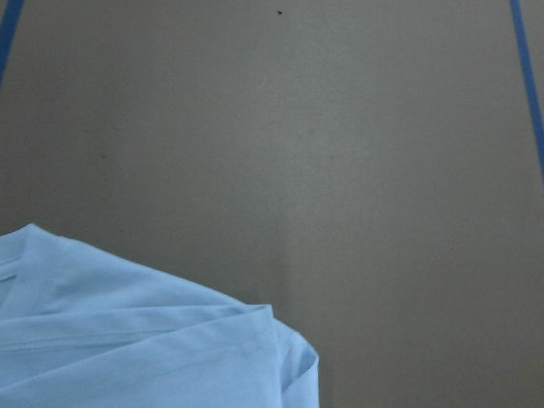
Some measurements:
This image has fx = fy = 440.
The distance between the camera and the spot at pixel (531, 196) comes out to 33 cm.
Looking through the camera, the spot at pixel (174, 133) is about 30 cm away.
distance from the spot at pixel (53, 281) to the spot at pixel (236, 283) is roughly 10 cm
The real-world distance between the spot at pixel (7, 36) and the spot at pixel (184, 340) is approximately 23 cm.
Measured in 3D, the distance from the spot at pixel (324, 5) to the spot at pixel (174, 133) is 17 cm.
The distance between the lens and the spot at pixel (53, 281) is 25 cm.
